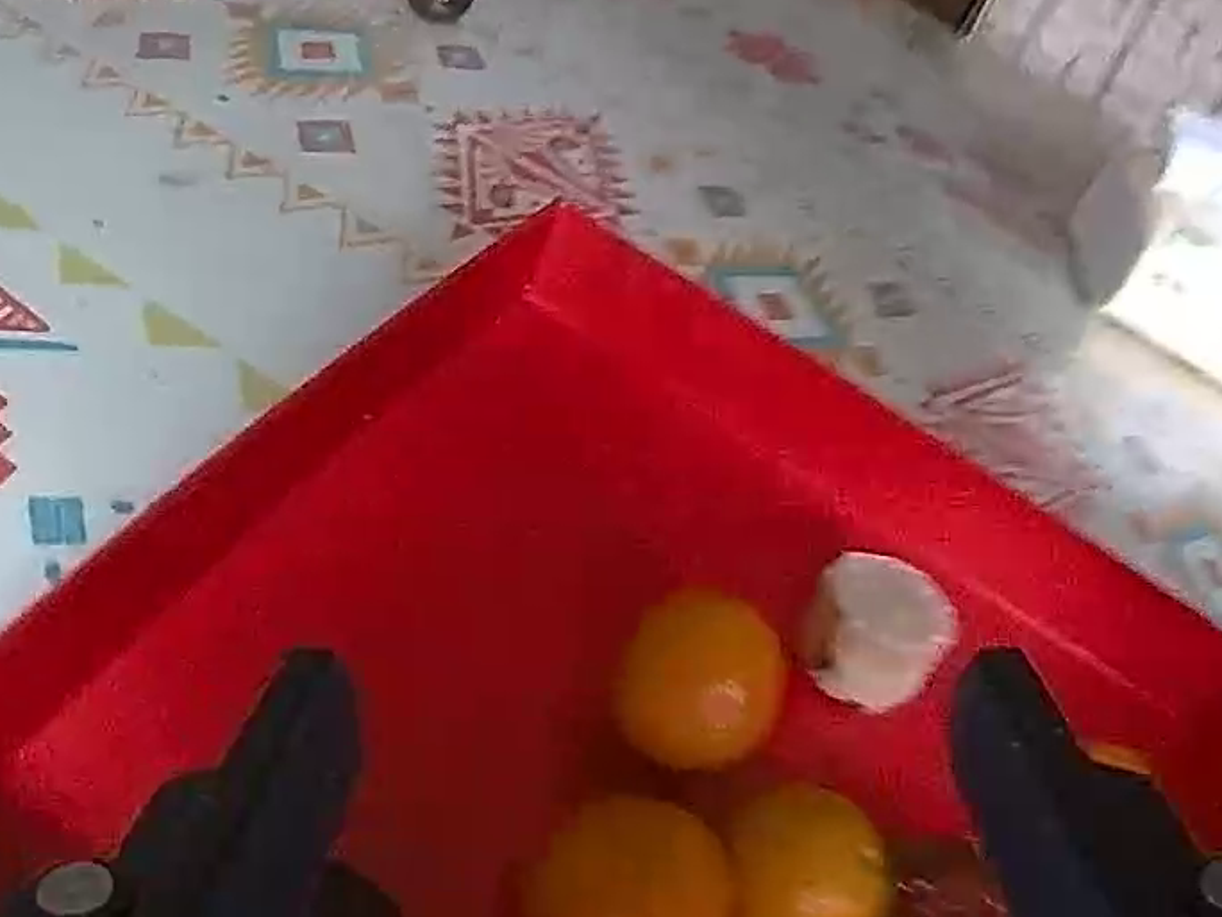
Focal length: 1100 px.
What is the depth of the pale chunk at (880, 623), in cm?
25.3
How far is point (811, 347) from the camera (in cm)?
35.3
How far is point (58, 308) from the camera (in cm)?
23.8
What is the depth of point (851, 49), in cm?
58.6
